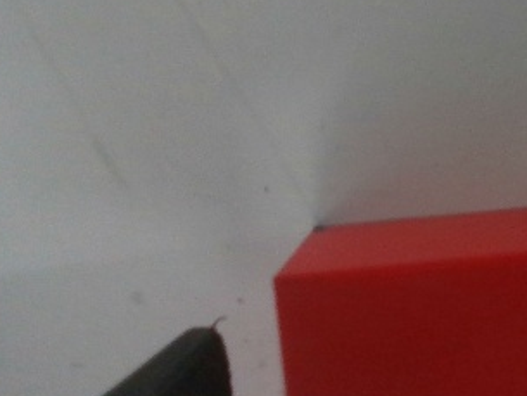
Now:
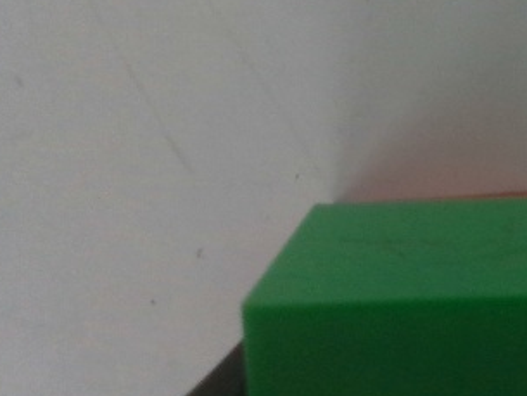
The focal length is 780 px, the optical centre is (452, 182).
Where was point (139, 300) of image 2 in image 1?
[53, 354]
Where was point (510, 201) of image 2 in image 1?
[519, 209]
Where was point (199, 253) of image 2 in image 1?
[131, 290]
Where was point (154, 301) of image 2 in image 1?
[73, 355]
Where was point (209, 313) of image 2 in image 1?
hidden
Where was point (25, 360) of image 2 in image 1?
out of view
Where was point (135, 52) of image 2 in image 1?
[52, 40]
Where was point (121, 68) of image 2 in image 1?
[34, 60]
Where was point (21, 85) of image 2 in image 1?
out of view
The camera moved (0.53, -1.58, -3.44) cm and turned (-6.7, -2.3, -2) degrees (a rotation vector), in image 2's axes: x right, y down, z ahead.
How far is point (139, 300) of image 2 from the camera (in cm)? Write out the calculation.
Match in image 1: (53, 354)
Lens distortion: small
With the camera's turn undone = (53, 354) rotated by (6.7, 2.3, 2) degrees = (94, 245)
Disparity in y = 245 − 300 = -55 px
Pixels from centre = 245 − 182 = 63 px
Depth = (focal length × move down − pixels from centre × move ahead) ÷ disparity = (780 × (-1.58) − 63 × (-3.44)) ÷ (-55) = (-1232.4 − (-216.72)) ÷ (-55) = -1015.68 ÷ (-55) = 18.5 cm
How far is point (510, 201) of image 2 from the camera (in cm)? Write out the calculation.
Match in image 1: (519, 209)
Lens distortion: small
With the camera's turn undone = (519, 209) rotated by (6.7, 2.3, 2) degrees = (552, 120)
Disparity in y = 120 − 201 = -81 px
Pixels from centre = 120 − 182 = -62 px
Depth = (focal length × move down − pixels from centre × move ahead) ÷ disparity = (780 × (-1.58) − (-62) × (-3.44)) ÷ (-81) = (-1232.4 − 213.28) ÷ (-81) = -1445.68 ÷ (-81) = 17.8 cm
